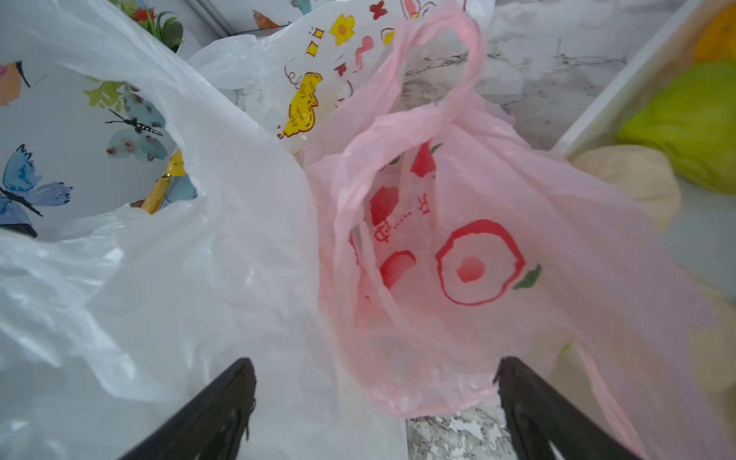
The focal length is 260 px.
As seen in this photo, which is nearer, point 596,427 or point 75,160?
point 596,427

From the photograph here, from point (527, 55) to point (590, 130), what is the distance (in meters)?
0.156

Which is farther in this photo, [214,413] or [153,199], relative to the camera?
[153,199]

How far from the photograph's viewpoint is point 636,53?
0.254m

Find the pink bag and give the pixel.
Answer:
(458,238)

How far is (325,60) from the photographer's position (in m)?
0.333

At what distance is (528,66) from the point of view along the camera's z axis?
29.1 centimetres

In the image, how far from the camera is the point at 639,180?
16.7 cm

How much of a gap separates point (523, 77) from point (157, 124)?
0.675 m

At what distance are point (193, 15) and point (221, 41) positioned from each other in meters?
0.222

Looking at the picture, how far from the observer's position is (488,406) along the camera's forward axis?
219 millimetres

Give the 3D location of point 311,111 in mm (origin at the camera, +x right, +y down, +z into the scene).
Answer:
(-67, -126, 297)

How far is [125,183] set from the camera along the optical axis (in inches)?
20.53

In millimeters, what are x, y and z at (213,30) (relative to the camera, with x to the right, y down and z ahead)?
(-353, -417, 579)

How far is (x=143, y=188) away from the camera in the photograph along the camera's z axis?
54.7 cm

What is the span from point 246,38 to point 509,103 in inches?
16.04

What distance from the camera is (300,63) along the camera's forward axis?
35.9 cm

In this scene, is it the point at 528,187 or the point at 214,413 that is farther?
the point at 528,187
